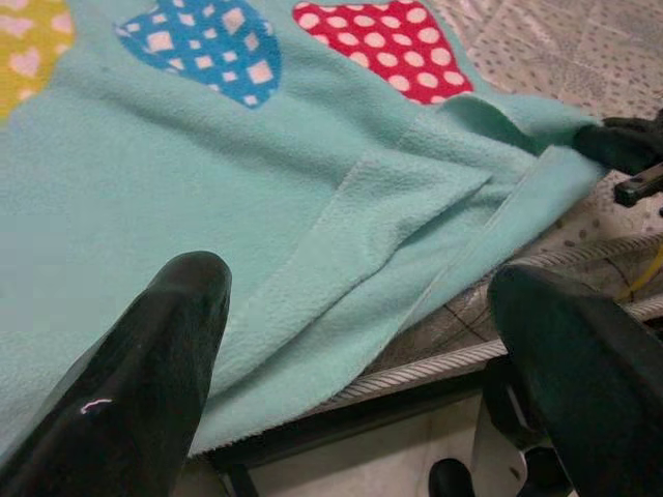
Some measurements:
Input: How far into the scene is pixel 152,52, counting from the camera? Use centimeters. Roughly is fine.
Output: About 32 cm.
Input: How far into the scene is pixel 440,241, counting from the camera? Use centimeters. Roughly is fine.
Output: About 27 cm.
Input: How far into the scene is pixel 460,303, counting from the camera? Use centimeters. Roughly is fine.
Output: About 27 cm.
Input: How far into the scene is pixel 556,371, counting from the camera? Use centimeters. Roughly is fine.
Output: About 8 cm.
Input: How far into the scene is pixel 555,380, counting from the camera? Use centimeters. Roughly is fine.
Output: About 8 cm.
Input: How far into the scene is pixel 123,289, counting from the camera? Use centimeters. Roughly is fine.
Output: About 22 cm.
